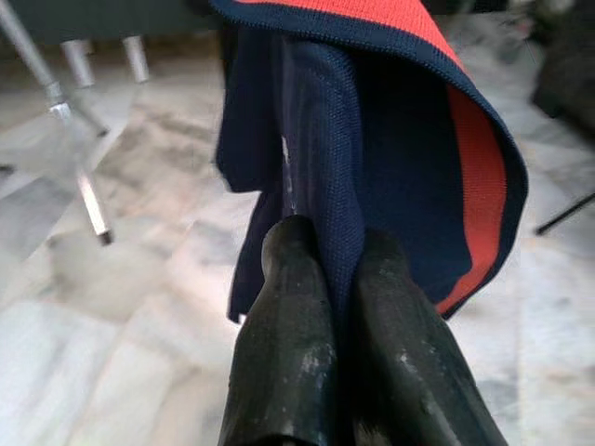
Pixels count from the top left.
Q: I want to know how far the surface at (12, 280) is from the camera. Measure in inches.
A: About 34.6 inches
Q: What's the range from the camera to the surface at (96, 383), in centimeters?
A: About 76.3 centimeters
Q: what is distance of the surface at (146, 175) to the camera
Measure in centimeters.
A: About 112.3 centimeters
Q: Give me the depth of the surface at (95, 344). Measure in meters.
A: About 0.809 meters
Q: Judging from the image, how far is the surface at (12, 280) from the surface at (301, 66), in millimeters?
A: About 1059 millimeters
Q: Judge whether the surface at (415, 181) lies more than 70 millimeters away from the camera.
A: Yes
